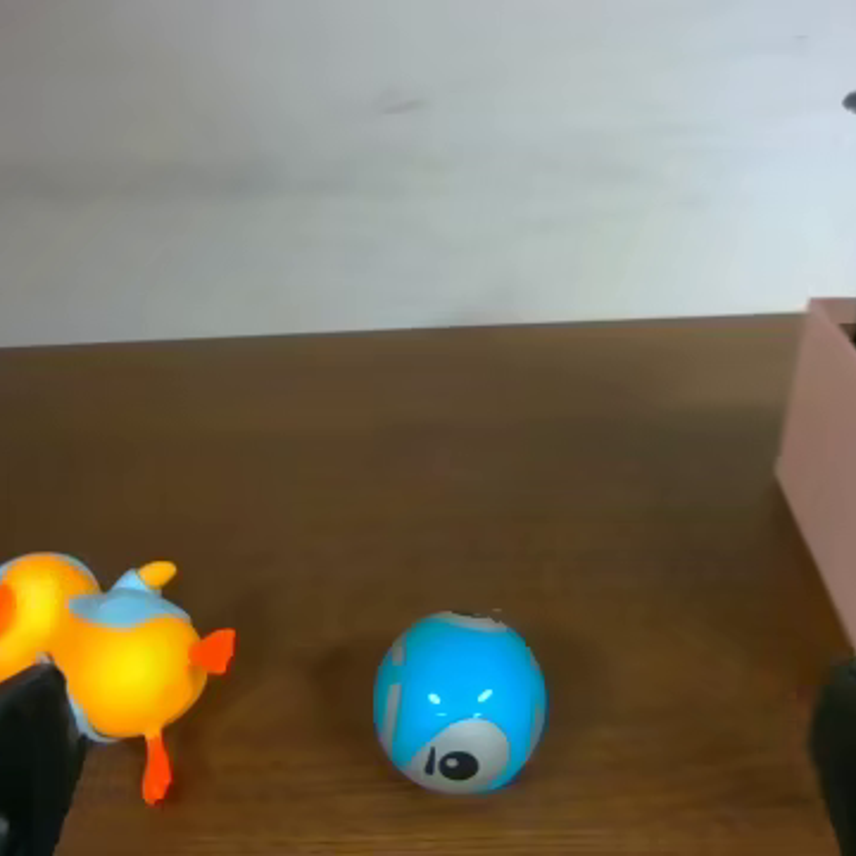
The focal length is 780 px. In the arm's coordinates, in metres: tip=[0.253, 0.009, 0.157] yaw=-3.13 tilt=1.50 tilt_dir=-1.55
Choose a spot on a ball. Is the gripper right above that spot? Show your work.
Ball: at (457, 676)
Where the gripper would land: below the image
Offset right in the image ≈ -0.003 m
Offset up in the image ≈ 0.107 m
Image right, in the arm's axes = (cos(yaw), sin(yaw)) = (cos(-3.13), sin(-3.13)) = (-1.000, -0.012)
Image up, in the arm's axes = (-sin(yaw), cos(yaw)) = (0.012, -1.000)
Move = offset right * image right + offset up * image up = -0.003 * (-1.000, -0.012) + 0.107 * (0.012, -1.000) = (0.004, -0.107) m
Goal = tip + move = (0.253, 0.009) + (0.004, -0.107) = (0.257, -0.098) m
Length of the move = sqrt(0.004^2 + (-0.107)^2) = 0.107 m
Lined up (within 0.02 m)? 0.107 >= 0.02, so no
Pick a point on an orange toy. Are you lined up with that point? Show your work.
Orange toy: at (120, 640)
Where the gripper would land: below the image
Offset right in the image ≈ -0.122 m
Offset up in the image ≈ 0.132 m
Image right, in the arm's axes = (cos(yaw), sin(yaw)) = (cos(-3.13), sin(-3.13)) = (-1.000, -0.012)
Image up, in the arm's axes = (-sin(yaw), cos(yaw)) = (0.012, -1.000)
Move = offset right * image right + offset up * image up = -0.122 * (-1.000, -0.012) + 0.132 * (0.012, -1.000) = (0.124, -0.131) m
Goal = tip + move = (0.253, 0.009) + (0.124, -0.131) = (0.377, -0.122) m
Length of the move = sqrt(0.124^2 + (-0.131)^2) = 0.180 m
Lined up (within 0.02 m)? 0.180 >= 0.02, so no
